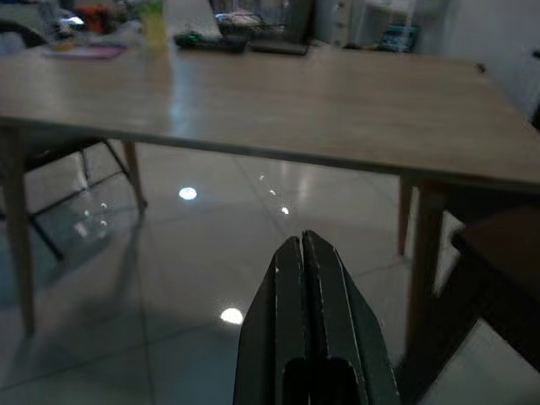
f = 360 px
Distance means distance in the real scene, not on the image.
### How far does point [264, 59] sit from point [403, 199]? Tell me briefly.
Somewhere around 556 mm.

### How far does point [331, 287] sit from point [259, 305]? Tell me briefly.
Somewhere around 18 mm.

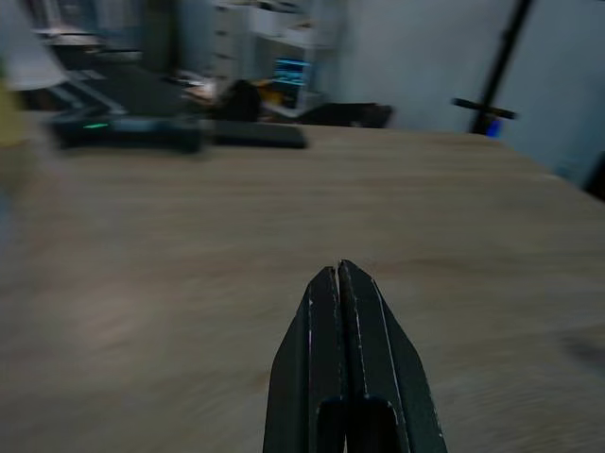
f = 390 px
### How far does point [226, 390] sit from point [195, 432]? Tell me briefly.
Somewhere around 28 mm.

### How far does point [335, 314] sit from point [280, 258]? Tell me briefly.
Somewhere around 253 mm.

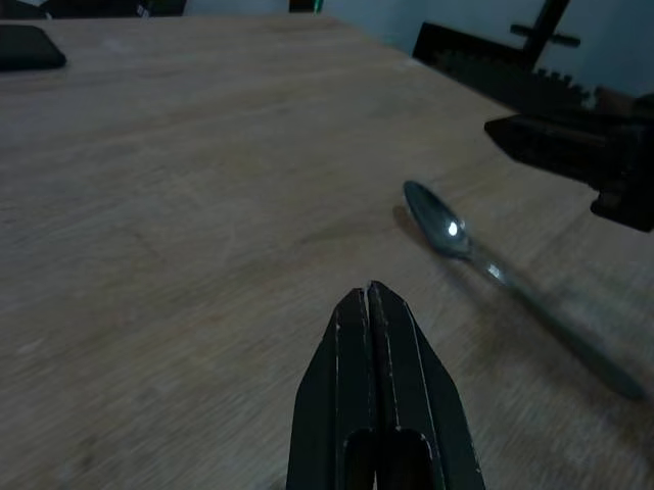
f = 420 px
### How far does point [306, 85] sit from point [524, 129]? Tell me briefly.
Somewhere around 263 mm.

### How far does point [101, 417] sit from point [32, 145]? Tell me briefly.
Somewhere around 205 mm.

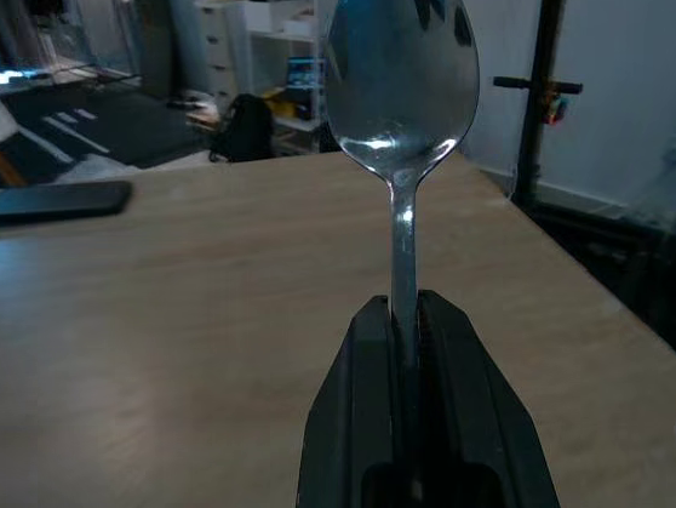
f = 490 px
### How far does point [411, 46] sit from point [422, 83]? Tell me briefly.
Somewhere around 9 mm.

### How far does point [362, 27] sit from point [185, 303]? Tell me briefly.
Somewhere around 293 mm.

